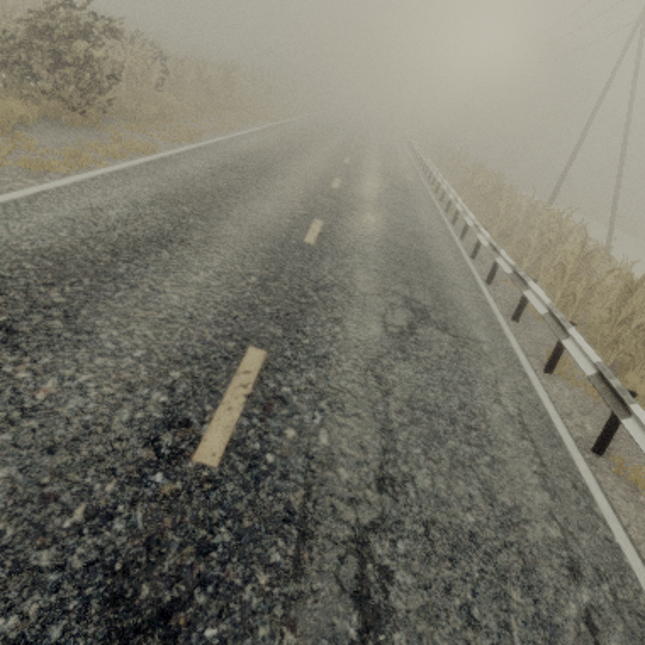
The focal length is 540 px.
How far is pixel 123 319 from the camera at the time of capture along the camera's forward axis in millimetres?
5349

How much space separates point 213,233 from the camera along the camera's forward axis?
826 centimetres

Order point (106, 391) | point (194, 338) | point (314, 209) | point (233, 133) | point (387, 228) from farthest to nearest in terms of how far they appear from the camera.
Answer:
1. point (233, 133)
2. point (387, 228)
3. point (314, 209)
4. point (194, 338)
5. point (106, 391)

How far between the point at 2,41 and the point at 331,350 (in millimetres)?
11099

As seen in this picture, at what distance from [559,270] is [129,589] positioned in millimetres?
12570

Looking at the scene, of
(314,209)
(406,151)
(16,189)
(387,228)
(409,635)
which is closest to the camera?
(409,635)

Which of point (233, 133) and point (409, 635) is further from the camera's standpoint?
point (233, 133)

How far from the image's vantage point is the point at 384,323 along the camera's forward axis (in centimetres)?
718

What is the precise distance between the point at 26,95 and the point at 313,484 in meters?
11.7

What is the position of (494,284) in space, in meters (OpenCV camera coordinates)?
(3.99, -0.90, 11.97)

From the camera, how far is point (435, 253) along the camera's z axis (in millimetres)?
11897

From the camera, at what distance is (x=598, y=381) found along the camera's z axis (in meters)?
6.21

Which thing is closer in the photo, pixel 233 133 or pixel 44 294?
pixel 44 294

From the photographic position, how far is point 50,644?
2.72 meters

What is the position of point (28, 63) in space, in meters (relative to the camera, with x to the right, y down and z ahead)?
(-6.63, -6.03, 13.30)

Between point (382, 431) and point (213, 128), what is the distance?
15823 mm

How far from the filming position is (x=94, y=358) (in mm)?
4689

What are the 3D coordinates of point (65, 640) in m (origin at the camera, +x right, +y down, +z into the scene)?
(-1.10, 1.39, 2.75)

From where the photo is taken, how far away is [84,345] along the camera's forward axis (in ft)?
15.8

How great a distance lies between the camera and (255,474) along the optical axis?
13.1 ft

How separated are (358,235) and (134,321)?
632cm
